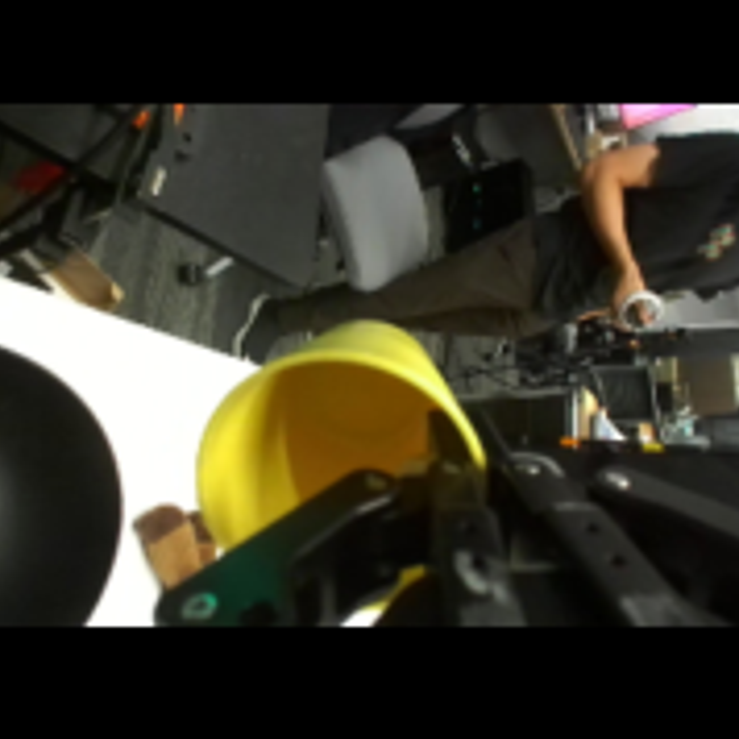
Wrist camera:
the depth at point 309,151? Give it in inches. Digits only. 30.5
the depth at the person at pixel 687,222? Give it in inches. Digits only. 43.1
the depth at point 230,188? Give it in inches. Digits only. 24.9
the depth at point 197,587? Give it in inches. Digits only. 3.3
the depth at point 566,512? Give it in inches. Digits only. 3.6
